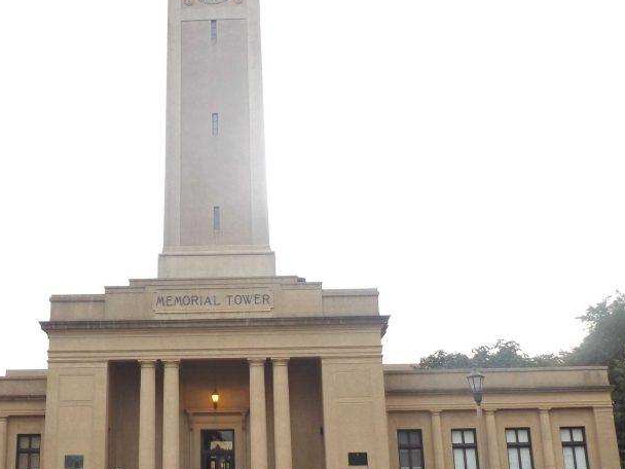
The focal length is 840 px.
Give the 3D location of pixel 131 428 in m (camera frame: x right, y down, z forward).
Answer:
(-7.57, 8.07, 34.57)

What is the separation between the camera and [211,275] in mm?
36133

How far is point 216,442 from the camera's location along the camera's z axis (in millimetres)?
36106

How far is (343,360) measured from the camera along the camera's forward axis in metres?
33.9

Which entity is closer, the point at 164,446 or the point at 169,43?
the point at 164,446

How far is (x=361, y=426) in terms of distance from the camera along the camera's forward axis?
33.1 m

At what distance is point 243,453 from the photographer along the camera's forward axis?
35458 millimetres

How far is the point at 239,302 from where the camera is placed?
112ft

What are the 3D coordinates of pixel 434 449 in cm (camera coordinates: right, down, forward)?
(499, 903, 3670)

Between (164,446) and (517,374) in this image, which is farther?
(517,374)

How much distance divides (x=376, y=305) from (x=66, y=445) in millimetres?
13442

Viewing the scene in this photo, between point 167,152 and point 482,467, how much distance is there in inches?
860

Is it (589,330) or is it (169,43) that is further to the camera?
(589,330)

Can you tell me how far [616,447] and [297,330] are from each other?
14.4 metres

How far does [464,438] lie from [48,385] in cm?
1758

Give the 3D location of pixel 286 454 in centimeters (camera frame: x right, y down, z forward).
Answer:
(-107, 834, 3244)

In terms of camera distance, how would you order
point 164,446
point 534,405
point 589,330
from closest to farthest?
point 164,446, point 534,405, point 589,330

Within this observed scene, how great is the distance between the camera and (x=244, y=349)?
3365cm

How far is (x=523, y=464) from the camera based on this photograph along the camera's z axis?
37227 mm

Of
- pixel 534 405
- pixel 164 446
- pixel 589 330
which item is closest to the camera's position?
pixel 164 446

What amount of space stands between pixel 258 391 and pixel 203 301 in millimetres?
4226

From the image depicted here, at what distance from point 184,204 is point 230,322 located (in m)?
6.85

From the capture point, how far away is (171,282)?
34.5 metres
